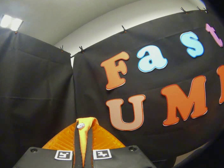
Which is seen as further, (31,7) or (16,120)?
(31,7)

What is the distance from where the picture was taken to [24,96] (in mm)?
515

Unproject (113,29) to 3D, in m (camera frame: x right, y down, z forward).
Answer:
(0.084, -0.963, 1.447)

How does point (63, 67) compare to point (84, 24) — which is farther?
point (84, 24)

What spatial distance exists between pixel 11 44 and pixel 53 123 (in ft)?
2.723

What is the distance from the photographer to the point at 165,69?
0.749m

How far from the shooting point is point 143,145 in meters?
0.670

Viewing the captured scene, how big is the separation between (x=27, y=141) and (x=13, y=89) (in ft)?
1.394

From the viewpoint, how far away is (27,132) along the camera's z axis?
1.457 ft

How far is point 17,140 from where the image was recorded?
35.0 cm

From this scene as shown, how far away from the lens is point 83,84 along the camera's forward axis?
1047mm

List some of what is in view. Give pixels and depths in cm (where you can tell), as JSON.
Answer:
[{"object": "thin orange garment", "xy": [86, 126]}, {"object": "black cloth wall", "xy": [11, 88], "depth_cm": 43.4}]

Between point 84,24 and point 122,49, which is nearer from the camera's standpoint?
point 122,49

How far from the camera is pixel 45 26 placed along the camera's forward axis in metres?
1.646

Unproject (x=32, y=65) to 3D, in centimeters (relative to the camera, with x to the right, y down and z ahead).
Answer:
(-62.9, -17.1, 65.2)

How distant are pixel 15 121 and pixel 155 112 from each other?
3.123 feet

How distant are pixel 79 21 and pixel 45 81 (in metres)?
1.959

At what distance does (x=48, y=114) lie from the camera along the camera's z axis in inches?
25.43
